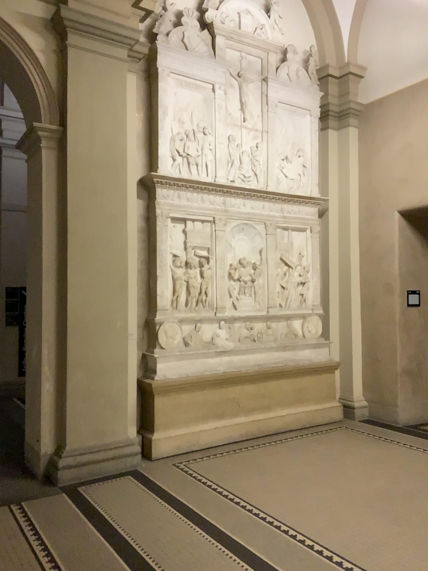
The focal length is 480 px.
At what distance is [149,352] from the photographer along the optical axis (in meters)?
4.93

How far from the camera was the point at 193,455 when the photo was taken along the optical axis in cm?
477

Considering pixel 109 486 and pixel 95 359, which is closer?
pixel 109 486

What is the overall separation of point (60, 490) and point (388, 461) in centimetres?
299

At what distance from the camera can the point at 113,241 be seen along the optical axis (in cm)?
459

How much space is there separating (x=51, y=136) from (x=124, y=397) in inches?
100

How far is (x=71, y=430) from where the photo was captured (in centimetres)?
429

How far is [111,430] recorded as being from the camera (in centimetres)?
450

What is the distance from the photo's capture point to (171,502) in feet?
12.1

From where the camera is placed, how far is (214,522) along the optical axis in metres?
3.38

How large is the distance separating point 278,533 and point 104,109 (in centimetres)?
391

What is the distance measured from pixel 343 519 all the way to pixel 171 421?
2.04m

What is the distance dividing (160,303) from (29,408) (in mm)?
1586

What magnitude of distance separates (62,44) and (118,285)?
2280mm

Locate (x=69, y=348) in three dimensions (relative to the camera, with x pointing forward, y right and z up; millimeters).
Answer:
(4336, -1310, -625)

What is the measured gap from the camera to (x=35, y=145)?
4.44m

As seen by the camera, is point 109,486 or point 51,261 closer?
point 109,486

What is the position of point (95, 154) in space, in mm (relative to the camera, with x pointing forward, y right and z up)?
(4508, -1109, 1185)

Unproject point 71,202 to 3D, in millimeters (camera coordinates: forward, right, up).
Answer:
(4398, -1308, 703)

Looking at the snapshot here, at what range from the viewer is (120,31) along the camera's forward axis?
457 cm
